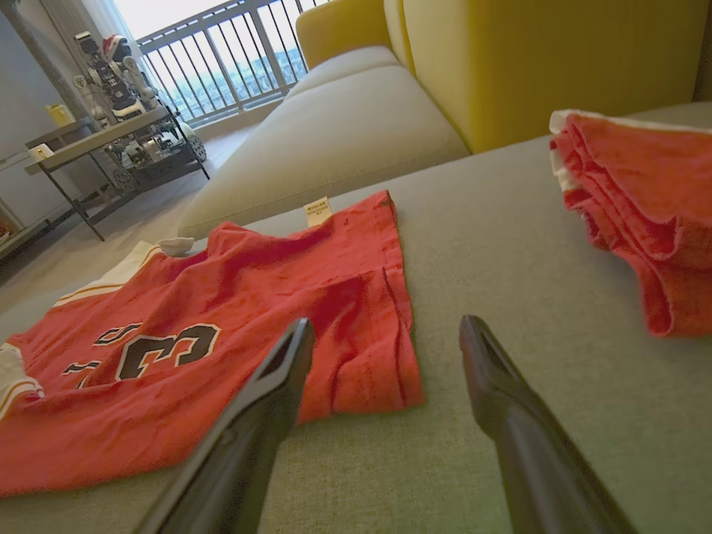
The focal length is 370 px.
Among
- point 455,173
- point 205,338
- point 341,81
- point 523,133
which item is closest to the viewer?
point 205,338

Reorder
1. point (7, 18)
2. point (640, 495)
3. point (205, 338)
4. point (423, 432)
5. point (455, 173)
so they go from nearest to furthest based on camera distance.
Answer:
point (640, 495) < point (423, 432) < point (205, 338) < point (455, 173) < point (7, 18)

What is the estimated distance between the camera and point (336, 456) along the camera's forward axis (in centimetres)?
16.6

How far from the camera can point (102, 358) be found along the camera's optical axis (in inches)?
10.84

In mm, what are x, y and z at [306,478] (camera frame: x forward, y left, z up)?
(163, 22, -94)

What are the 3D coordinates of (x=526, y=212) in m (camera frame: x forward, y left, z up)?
(0.263, -0.127, 0.040)

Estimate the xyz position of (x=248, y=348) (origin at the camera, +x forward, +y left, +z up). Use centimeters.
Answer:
(21.5, 6.1, -4.7)

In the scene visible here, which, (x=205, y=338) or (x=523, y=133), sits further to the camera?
(x=523, y=133)

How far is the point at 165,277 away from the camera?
0.350 metres

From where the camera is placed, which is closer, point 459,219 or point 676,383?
point 676,383

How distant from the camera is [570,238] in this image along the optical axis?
0.225 m

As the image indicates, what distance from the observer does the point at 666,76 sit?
40.8cm

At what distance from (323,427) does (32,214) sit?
273.7 centimetres

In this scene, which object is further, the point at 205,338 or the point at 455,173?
the point at 455,173

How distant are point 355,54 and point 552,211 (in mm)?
2007

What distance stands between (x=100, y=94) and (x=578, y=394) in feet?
9.950

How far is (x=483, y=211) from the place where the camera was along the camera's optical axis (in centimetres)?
28.6

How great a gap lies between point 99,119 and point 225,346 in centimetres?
287.5

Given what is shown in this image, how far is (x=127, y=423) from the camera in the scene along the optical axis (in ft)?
0.680

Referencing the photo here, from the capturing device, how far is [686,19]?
0.371 meters

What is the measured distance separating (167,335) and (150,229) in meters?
1.819

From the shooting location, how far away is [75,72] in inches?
114.34

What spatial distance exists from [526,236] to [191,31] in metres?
3.748
